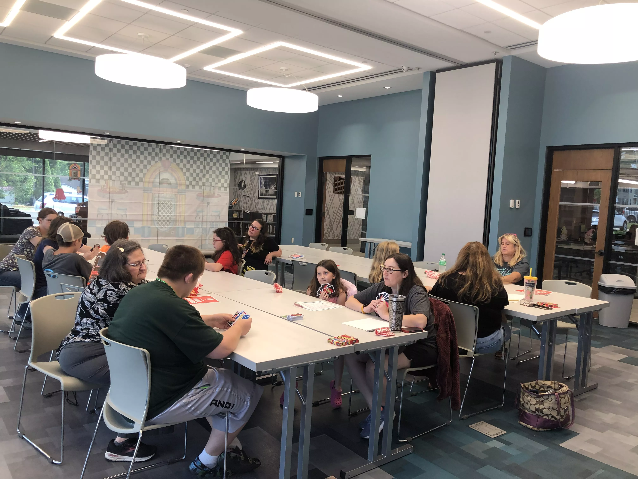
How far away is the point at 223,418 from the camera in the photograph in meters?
2.34

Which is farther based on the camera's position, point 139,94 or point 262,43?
point 139,94

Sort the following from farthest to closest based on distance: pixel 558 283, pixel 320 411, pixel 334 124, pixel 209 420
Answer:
1. pixel 334 124
2. pixel 558 283
3. pixel 320 411
4. pixel 209 420

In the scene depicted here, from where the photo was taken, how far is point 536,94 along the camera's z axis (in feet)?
22.0

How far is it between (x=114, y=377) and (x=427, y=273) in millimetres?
3398

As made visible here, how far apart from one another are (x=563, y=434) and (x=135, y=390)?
2.68 meters

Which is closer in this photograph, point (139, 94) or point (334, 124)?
point (139, 94)

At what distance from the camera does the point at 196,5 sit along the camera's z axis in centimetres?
495

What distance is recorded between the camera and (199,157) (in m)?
9.11

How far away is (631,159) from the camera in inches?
240

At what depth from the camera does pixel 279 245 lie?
7.33 meters

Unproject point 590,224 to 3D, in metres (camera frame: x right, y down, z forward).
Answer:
(3.67, -0.21, 6.51)

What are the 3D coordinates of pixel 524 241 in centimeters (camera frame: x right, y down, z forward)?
(297, 3, 695)

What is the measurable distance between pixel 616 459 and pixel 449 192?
460cm

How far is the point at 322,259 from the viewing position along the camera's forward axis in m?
5.95

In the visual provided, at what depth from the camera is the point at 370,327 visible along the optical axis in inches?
108

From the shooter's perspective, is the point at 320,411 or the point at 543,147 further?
the point at 543,147

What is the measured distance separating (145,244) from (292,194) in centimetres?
318

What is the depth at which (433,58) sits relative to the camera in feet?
21.3

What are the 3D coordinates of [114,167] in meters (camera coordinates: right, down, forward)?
(-3.48, -1.23, 8.19)

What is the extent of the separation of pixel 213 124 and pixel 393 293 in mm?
6428

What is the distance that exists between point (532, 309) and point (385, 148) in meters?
5.69

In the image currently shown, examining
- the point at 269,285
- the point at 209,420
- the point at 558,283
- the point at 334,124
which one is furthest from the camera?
the point at 334,124
